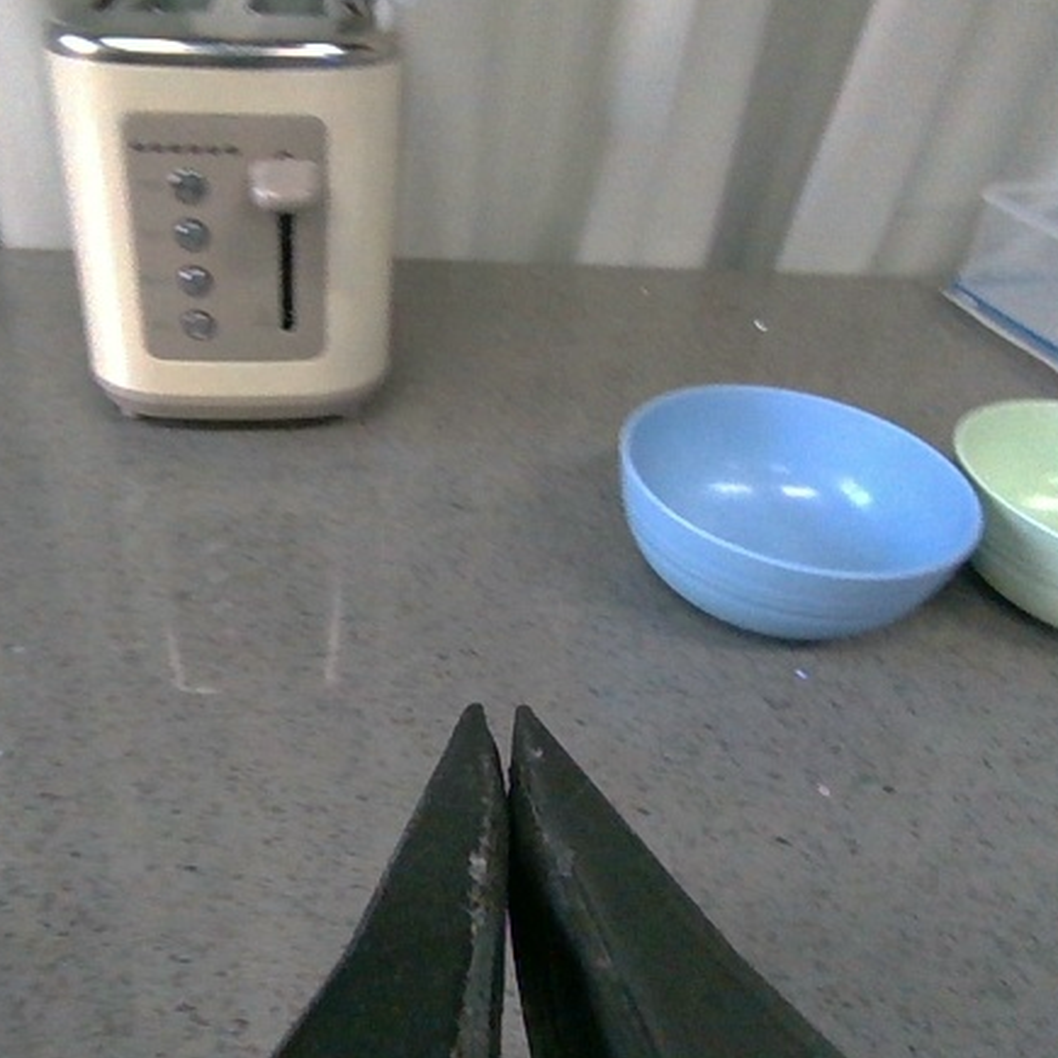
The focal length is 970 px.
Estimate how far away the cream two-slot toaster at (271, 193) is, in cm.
42.0
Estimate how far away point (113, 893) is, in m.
0.273
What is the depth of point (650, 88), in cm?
63.1
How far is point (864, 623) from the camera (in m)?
0.342
